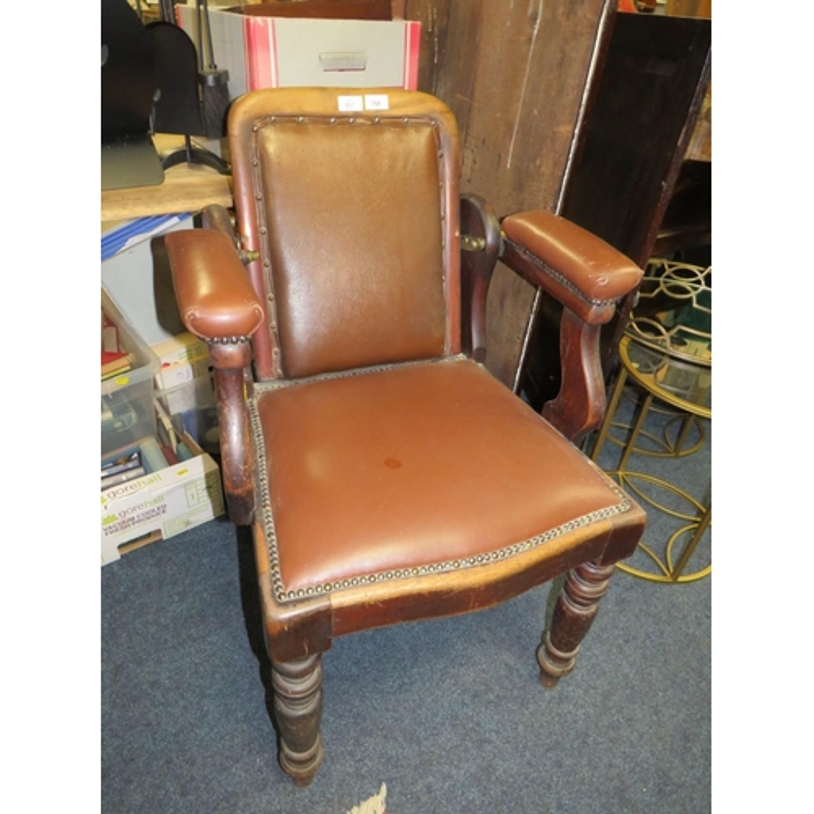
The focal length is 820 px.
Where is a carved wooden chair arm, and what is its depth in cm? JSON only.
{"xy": [225, 339], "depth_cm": 100.7}
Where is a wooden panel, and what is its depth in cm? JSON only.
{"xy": [630, 157], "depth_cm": 159.0}
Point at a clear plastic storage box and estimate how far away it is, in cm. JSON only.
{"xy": [127, 389], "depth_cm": 161.5}
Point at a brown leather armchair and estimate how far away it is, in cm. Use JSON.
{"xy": [391, 386], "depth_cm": 132.9}
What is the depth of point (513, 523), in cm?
112.0
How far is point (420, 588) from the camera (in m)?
1.065
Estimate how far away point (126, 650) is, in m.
1.452
